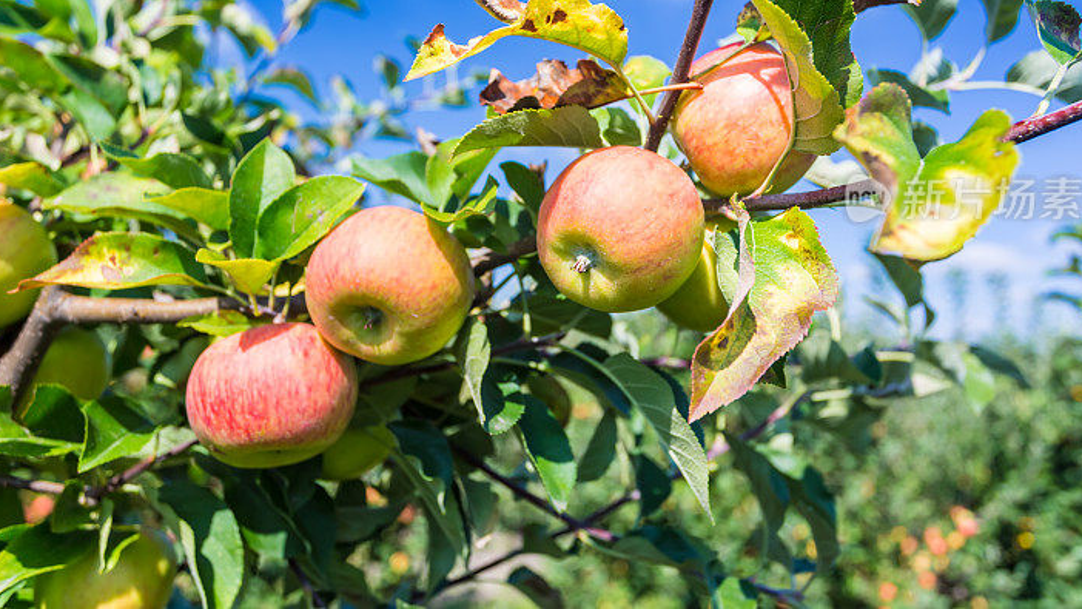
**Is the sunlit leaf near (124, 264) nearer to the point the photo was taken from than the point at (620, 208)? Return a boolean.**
False

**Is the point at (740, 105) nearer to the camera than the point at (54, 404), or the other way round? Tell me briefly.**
The point at (740, 105) sits closer.

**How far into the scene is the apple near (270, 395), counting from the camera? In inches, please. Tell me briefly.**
Approximately 15.3 inches.

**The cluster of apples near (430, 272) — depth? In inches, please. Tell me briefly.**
Roughly 15.4 inches from the viewpoint.

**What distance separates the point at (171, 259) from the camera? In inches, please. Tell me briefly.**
Approximately 17.1 inches.

